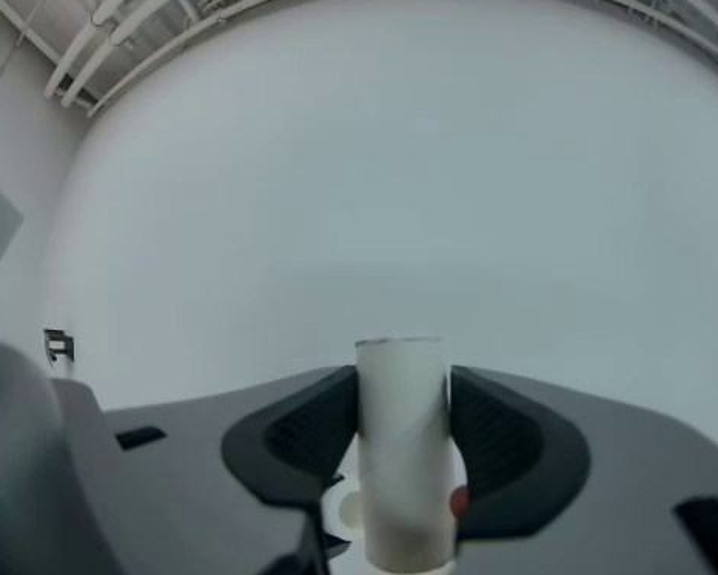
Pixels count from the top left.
Input: How much more distant from the viewpoint is point <225, 167> than the tube at pixel <401, 447>, in inches? Answer in JSON.
Output: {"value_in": 13.8}
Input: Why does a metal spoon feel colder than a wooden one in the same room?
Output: Metal conducts heat away from your hand faster than wood does.
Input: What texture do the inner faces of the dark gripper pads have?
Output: Fine ridges
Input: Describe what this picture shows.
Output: A gripper with dark pads holds a pale upright cylinder in front of a large plain wall, with pipes visible near the ceiling.
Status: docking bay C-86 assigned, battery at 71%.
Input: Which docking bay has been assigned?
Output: The assigned docking bay is C-86.
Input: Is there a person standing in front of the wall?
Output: No, nobody is standing in front of the wall.
